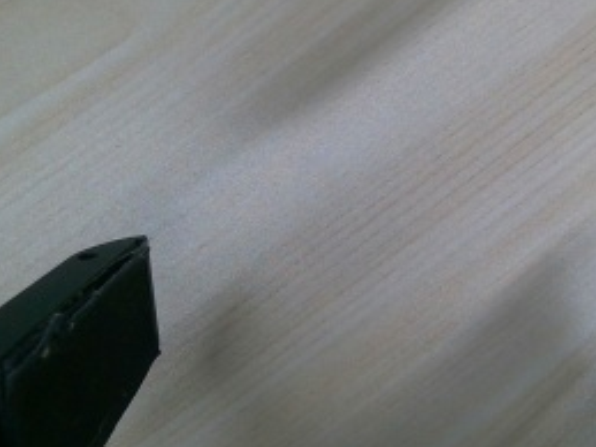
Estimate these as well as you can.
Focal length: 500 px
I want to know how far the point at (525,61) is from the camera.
11.9 cm
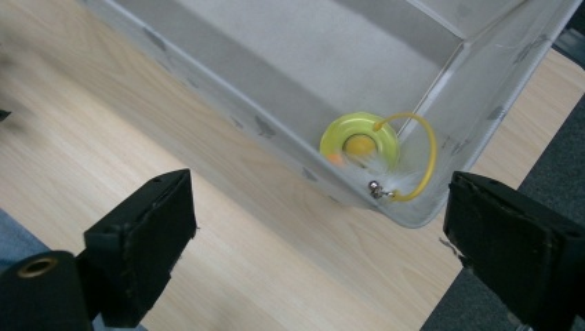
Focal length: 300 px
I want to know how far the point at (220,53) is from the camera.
39.3 cm
